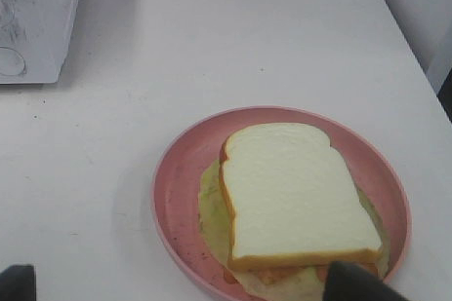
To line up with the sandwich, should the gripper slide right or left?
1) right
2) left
1
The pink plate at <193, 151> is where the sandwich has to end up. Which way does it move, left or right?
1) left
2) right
1
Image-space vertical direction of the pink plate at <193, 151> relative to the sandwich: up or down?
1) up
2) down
1
